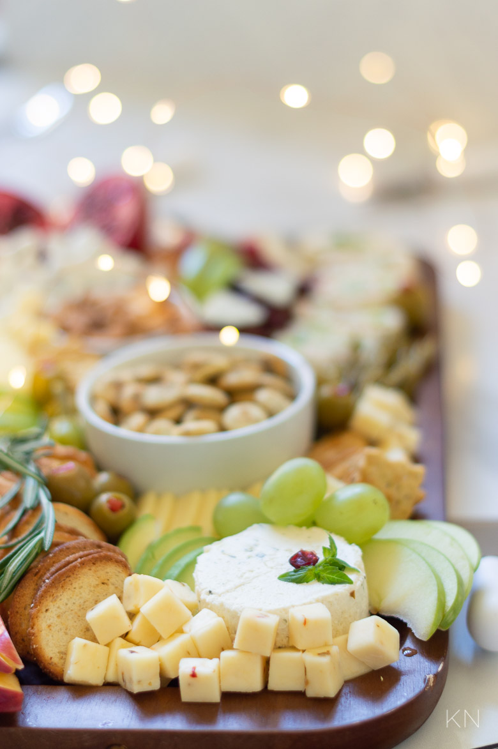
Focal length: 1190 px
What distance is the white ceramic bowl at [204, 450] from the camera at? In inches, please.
Depth: 22.1 inches.
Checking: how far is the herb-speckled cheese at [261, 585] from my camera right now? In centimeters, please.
I'd say 47.5 centimeters.
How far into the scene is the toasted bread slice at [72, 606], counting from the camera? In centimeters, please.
It's about 47.5 centimeters away.
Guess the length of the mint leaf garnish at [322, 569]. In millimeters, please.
31 millimeters or so.
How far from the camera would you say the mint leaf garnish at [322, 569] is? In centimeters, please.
About 47.4 centimeters from the camera.
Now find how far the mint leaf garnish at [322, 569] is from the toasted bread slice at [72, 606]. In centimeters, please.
My estimate is 10.1 centimeters.
